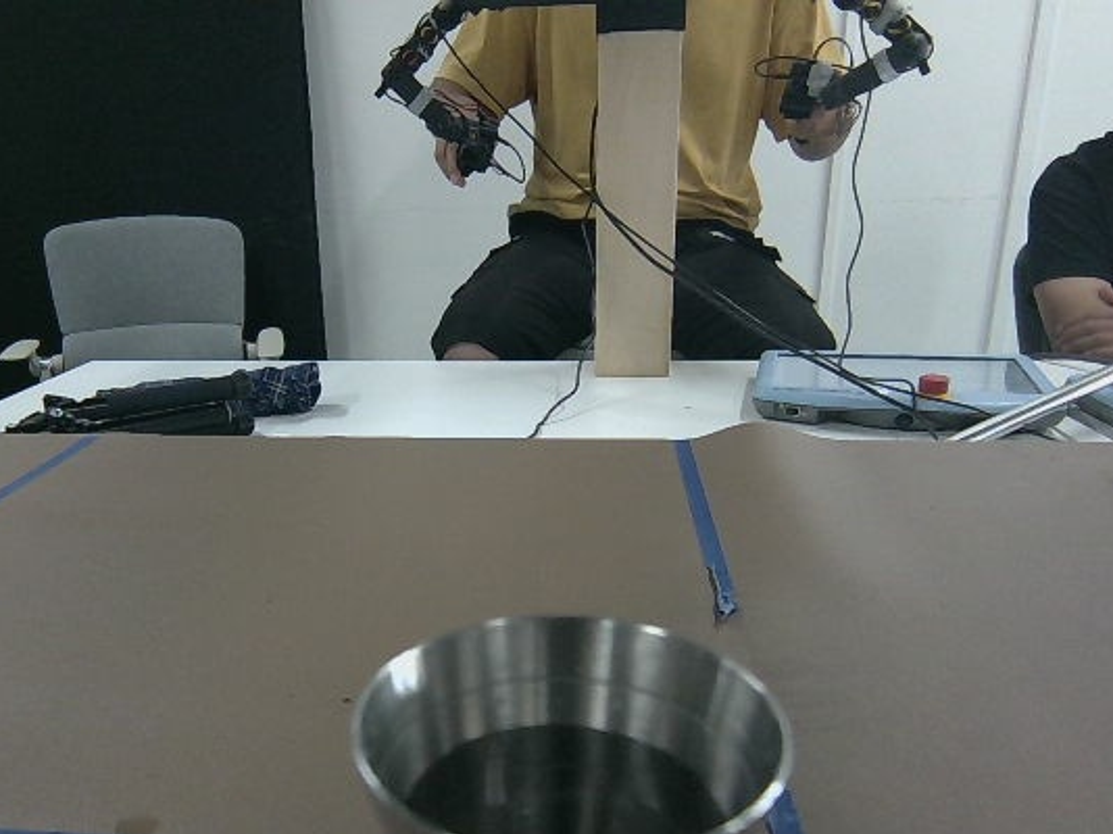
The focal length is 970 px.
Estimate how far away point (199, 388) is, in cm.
100.0
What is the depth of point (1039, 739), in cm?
32.0
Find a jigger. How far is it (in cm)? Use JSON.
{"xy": [574, 776], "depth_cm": 22.9}
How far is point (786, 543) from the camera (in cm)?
47.4
